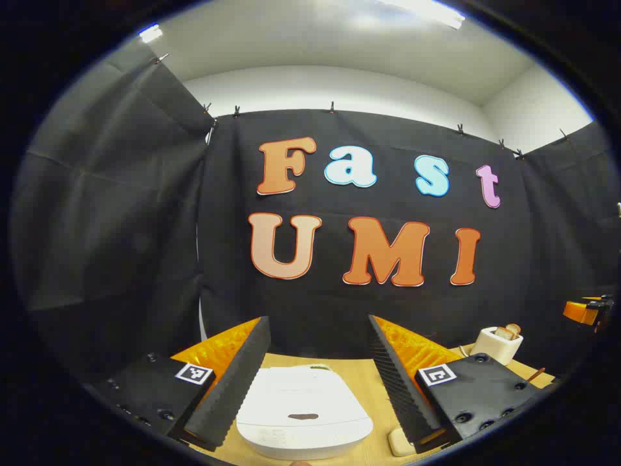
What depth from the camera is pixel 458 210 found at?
825 mm

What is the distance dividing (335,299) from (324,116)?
105.1 centimetres

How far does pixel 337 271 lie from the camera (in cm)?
84.7

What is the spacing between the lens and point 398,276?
81.9cm

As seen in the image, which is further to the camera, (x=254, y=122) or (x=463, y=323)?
(x=254, y=122)

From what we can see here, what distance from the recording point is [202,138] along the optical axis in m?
0.90

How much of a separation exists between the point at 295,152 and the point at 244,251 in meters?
0.59

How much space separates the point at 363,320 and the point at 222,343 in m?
0.85

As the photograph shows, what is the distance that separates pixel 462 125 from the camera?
36.75 inches

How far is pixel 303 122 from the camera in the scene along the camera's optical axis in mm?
963

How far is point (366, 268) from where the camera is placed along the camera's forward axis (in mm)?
836

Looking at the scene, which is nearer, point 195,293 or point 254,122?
point 195,293

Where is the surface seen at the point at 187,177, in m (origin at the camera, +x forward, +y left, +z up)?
(0.829, 0.590, 0.303)

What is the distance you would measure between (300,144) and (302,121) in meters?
0.18

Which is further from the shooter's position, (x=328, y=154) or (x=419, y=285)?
(x=328, y=154)

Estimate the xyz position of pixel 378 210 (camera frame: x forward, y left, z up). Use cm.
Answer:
(86.4, -29.8, 11.5)

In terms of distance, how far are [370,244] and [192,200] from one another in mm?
866

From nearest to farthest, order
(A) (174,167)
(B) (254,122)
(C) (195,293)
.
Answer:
(A) (174,167)
(C) (195,293)
(B) (254,122)

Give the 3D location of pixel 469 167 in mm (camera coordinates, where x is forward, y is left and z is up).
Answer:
(842, -882, 420)

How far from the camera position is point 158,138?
57.6 centimetres

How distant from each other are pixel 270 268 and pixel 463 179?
1100mm

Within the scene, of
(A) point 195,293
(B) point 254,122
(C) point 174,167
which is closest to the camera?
(C) point 174,167

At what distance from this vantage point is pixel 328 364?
683 mm
